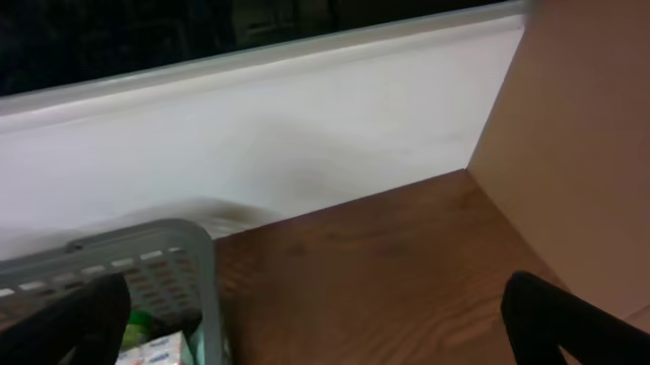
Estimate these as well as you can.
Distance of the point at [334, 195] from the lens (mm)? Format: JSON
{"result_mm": 745}
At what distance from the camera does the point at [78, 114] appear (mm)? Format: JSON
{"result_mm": 438}
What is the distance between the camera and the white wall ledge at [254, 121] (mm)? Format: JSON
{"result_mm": 539}
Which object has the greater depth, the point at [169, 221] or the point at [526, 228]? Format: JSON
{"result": "point at [526, 228]"}
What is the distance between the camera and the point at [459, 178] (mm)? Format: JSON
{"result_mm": 810}
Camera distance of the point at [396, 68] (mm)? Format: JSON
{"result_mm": 549}
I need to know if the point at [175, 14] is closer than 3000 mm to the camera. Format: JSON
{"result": true}
